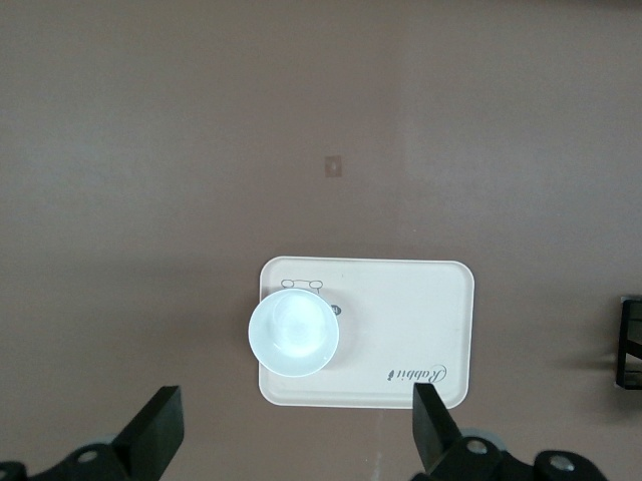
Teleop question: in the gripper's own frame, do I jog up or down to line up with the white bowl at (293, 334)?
Down.
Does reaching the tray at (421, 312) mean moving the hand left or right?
Right.
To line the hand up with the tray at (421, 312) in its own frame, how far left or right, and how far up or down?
Right by 151 mm, down by 70 mm.
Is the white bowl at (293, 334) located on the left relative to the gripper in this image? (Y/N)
Y.
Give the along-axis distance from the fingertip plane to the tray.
395 mm.
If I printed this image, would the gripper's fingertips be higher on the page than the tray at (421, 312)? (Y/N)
N.
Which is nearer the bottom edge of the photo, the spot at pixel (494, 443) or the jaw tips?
The spot at pixel (494, 443).
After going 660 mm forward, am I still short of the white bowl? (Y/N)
N.
